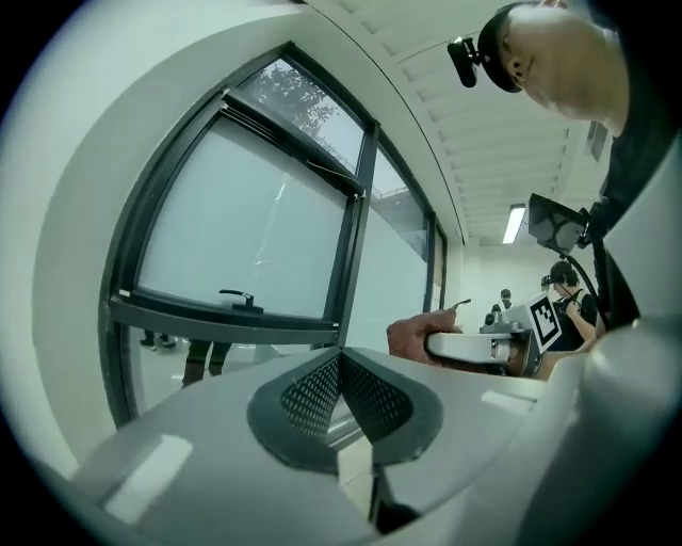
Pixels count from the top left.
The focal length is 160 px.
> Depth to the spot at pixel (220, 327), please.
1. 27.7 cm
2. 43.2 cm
2
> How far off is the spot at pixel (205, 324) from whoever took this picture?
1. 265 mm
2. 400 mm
2
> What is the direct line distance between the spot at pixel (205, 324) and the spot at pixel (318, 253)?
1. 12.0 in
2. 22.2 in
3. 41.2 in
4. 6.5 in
2
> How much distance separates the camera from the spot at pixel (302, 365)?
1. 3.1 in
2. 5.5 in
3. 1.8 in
1
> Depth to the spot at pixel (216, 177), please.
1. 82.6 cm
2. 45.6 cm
2
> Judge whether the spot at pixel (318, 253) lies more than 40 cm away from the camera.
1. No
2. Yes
2
